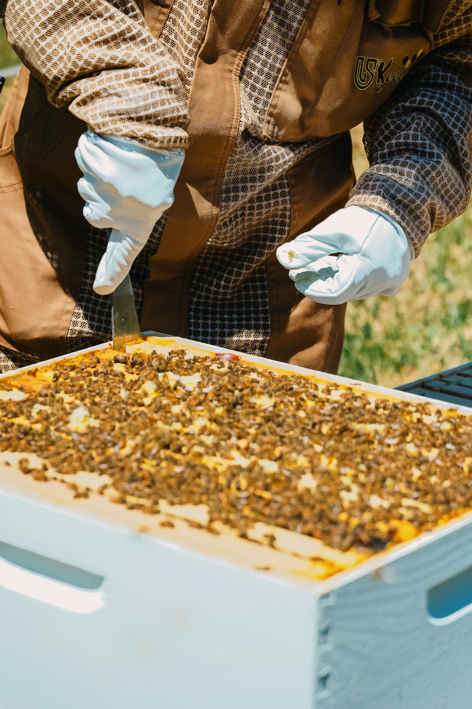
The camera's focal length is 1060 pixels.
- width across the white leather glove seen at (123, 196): 0.1 meters
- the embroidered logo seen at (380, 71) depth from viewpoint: 1.3 meters
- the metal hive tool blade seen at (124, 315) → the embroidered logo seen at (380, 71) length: 0.4 meters
